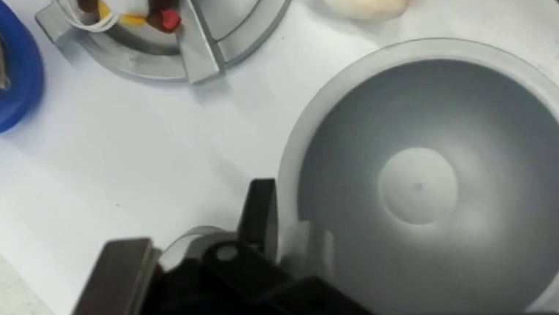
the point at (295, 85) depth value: 29.9 cm.
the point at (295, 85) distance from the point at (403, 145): 7.5 cm.
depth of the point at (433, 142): 31.4 cm.
